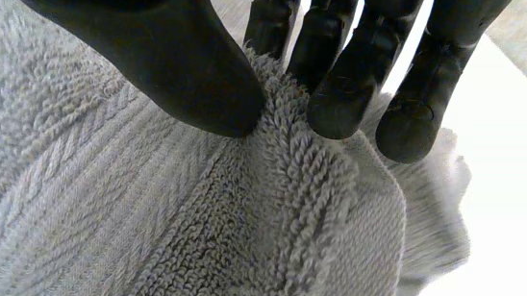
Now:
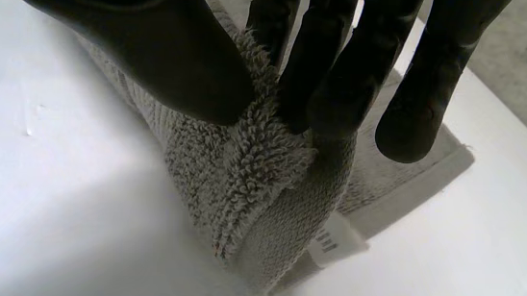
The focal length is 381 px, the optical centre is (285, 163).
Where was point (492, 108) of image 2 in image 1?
out of view
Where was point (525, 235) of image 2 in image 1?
out of view
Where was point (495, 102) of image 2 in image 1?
out of view
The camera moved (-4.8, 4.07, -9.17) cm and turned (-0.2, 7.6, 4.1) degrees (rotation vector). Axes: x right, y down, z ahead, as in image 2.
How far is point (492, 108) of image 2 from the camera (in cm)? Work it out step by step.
In image 1: out of view, so can't triangulate
Depth ≈ 54.8 cm
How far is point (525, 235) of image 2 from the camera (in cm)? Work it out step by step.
In image 1: out of view, so can't triangulate
Depth ≈ 40.2 cm
